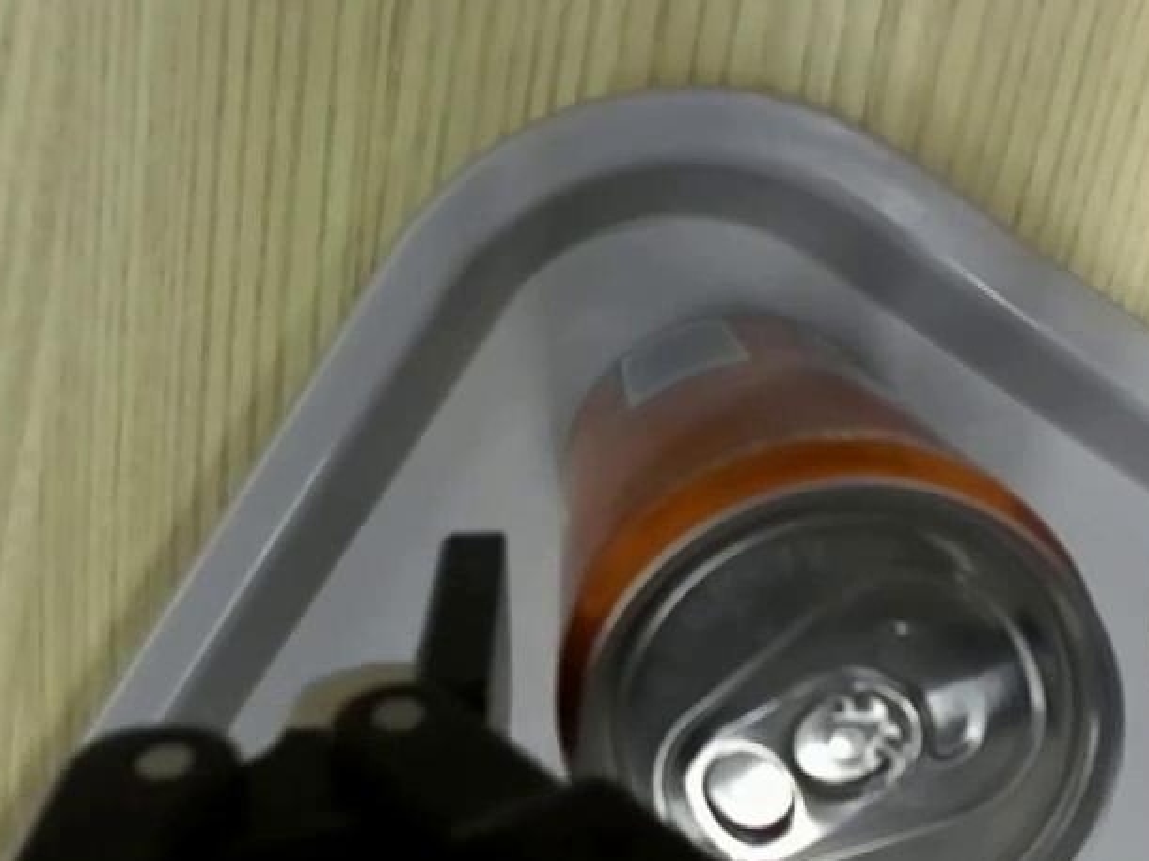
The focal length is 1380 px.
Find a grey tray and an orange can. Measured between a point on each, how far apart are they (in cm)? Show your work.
Grey tray: at (685, 203), depth ~ 22.7 cm
Orange can: at (835, 664), depth ~ 13.9 cm
Difference in the image plane ~ 6.3 cm
Depth difference = 22.7 - 13.9 = 8.8 cm
Total distance = sqrt(difference in the image plane**2 + depth difference**2) = sqrt(6.3**2 + 8.8**2) = 10.8 cm
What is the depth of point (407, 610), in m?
0.25
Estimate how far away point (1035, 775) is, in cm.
14.4
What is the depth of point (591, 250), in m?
0.23
